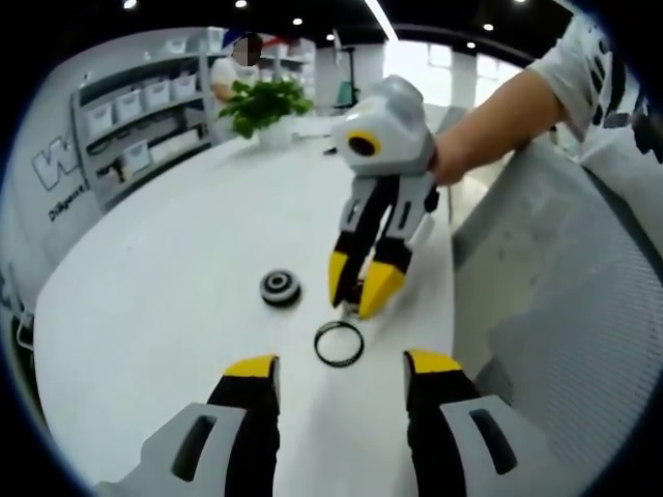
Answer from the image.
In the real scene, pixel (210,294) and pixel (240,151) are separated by 0.805m, point to point.
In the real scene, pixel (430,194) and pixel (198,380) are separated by 0.264m, point to point.
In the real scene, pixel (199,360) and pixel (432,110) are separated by 5.111m, point to point.
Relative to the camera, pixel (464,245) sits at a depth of 0.292m.
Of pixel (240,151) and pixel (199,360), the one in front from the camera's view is pixel (199,360).
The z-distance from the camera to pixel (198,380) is 0.152m.
